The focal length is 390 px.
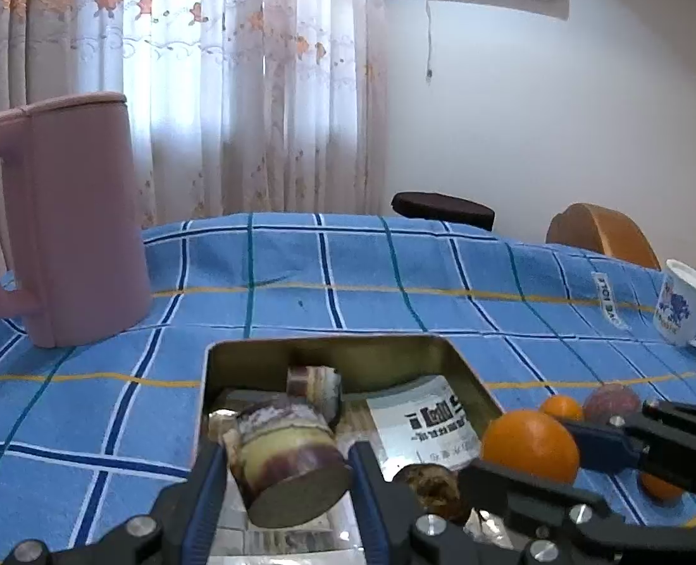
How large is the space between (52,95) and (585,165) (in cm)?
269.9

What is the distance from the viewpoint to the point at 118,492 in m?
0.146

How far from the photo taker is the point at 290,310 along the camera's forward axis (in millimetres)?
356

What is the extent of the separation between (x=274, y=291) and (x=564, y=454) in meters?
0.315

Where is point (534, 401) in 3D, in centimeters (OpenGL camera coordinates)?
(14.3, -8.1, -25.7)

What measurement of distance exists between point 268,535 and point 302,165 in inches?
68.13

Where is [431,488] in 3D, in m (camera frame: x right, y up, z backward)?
(0.041, -0.090, -0.154)

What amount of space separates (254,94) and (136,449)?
1365 millimetres

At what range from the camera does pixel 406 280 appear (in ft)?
1.375

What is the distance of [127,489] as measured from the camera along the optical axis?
149 millimetres

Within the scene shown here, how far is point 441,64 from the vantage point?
7.450ft

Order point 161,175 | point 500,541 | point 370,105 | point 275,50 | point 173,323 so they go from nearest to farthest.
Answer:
point 500,541 < point 173,323 < point 161,175 < point 275,50 < point 370,105

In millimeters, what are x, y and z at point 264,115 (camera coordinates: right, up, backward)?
(-279, 627, -1316)

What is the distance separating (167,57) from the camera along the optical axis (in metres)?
0.965

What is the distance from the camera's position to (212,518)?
8.0 cm

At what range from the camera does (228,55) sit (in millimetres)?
1185

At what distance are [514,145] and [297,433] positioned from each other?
2.651m

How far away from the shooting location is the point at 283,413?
0.104m

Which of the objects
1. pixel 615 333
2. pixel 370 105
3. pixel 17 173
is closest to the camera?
pixel 17 173

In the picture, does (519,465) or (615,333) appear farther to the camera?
(615,333)

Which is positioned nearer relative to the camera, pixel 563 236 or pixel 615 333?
pixel 615 333

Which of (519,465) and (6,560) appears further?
(519,465)

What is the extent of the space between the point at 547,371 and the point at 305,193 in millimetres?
1619
